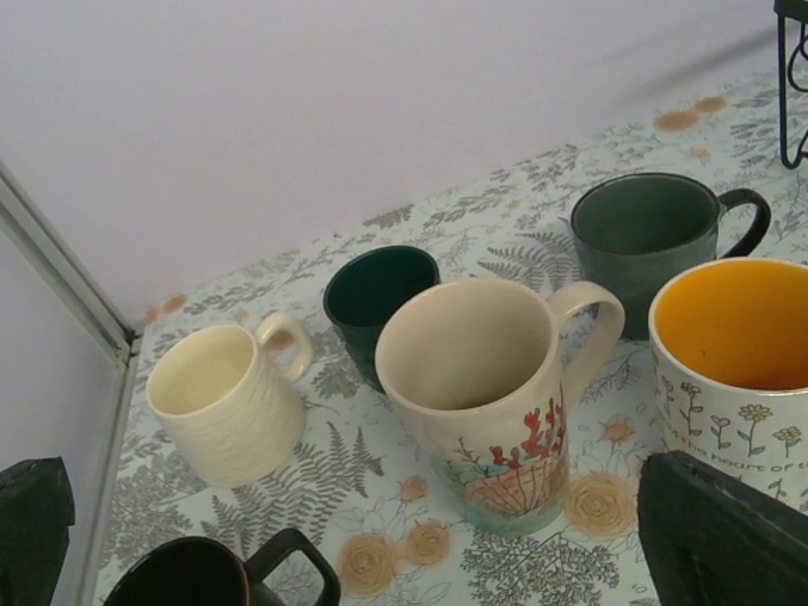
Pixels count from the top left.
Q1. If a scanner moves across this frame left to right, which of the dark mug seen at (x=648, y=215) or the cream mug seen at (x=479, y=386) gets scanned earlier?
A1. the cream mug

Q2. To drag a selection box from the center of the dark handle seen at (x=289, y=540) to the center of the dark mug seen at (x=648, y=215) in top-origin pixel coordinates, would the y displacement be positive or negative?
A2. negative

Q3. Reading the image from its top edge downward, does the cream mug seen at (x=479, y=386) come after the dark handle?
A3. no

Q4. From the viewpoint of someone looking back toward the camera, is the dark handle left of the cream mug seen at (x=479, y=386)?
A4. no

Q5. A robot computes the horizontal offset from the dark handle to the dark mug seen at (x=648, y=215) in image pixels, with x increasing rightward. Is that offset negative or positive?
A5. positive

